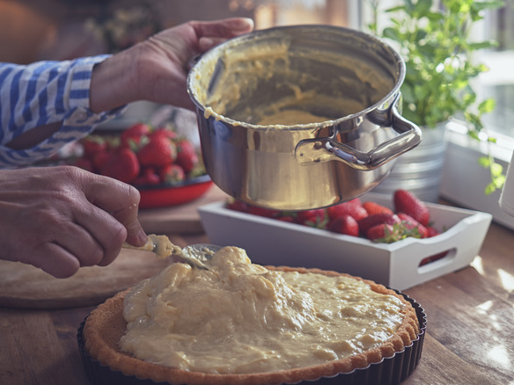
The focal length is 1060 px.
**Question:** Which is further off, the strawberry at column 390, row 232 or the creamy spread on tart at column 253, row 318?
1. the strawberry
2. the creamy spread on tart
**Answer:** 1.

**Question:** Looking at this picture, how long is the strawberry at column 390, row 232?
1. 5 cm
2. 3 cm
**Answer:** 1.

